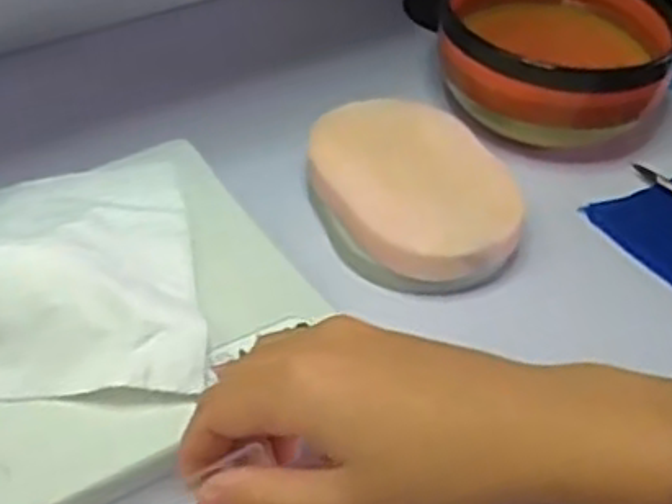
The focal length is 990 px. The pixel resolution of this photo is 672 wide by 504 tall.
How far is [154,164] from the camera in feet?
1.460

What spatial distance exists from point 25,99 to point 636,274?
0.411 meters

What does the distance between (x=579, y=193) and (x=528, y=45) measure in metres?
0.084

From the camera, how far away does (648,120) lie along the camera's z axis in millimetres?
499

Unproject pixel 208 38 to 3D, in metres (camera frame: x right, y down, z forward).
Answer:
(-0.087, -0.147, 0.680)

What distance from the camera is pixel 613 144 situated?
0.494 metres

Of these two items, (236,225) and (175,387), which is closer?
(175,387)

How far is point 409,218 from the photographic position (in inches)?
16.69

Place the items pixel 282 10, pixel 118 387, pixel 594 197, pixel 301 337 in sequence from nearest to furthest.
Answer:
pixel 301 337 → pixel 118 387 → pixel 594 197 → pixel 282 10

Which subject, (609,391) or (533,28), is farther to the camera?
(533,28)

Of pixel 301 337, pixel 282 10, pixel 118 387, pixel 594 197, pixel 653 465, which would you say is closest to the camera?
pixel 653 465

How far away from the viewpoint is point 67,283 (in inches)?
14.07

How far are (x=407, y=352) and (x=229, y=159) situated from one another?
16.55 inches

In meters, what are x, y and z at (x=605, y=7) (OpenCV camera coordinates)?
(0.140, -0.127, 0.500)

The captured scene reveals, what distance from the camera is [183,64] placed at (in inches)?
26.89

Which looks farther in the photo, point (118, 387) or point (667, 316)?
point (667, 316)

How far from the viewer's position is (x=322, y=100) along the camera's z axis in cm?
69.4

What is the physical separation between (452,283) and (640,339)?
0.091 meters

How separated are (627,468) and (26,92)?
50.2 cm

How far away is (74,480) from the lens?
326 mm

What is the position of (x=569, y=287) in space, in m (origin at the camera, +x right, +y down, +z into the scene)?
(0.109, 0.016, 0.454)

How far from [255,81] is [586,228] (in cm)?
30.6

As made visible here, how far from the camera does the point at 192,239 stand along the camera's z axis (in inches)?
16.13
